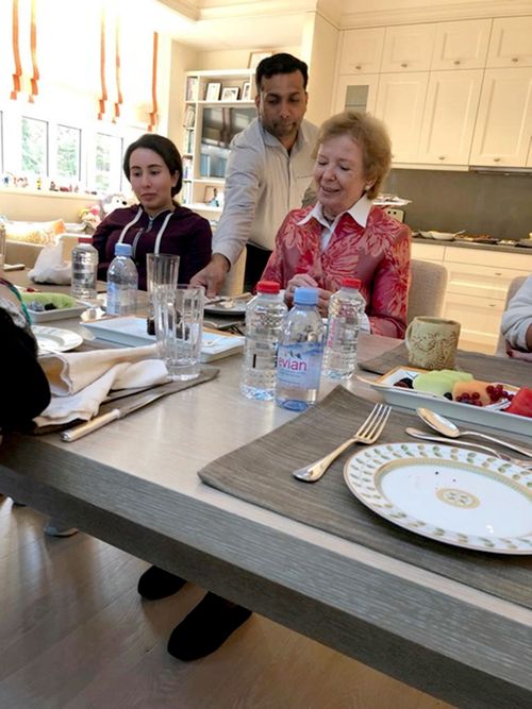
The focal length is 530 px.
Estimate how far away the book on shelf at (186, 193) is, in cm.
584.0
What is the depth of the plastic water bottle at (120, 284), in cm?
123.7
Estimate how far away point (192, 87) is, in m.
5.633
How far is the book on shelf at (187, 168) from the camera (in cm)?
575.8
